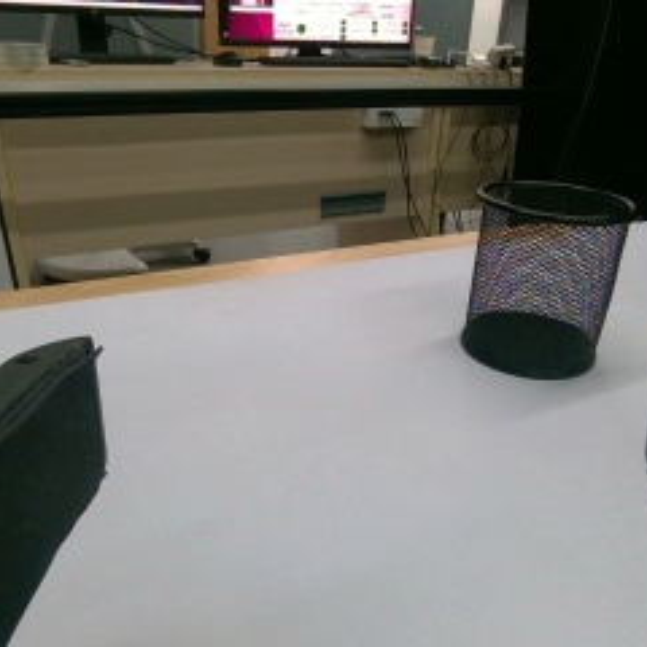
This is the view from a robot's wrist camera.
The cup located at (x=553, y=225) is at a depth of 0.303 m.
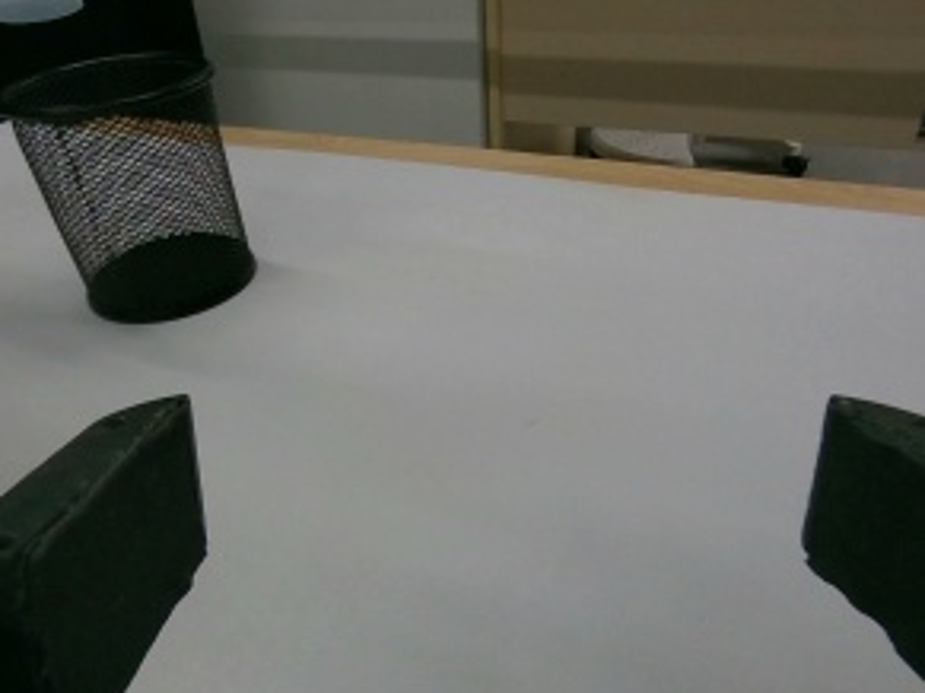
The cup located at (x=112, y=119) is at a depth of 0.265 m.
